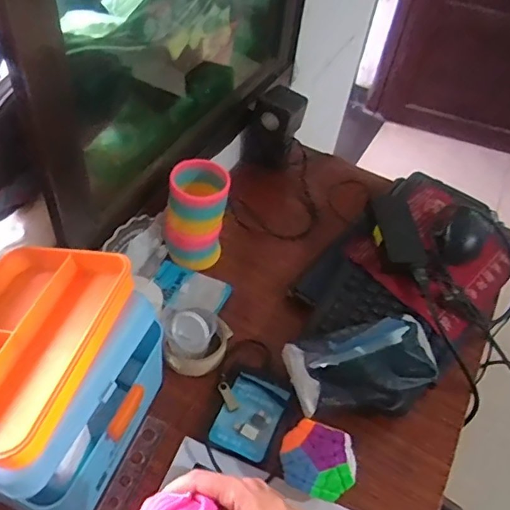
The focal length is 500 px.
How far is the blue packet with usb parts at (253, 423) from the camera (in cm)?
61.4
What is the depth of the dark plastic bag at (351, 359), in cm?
60.3
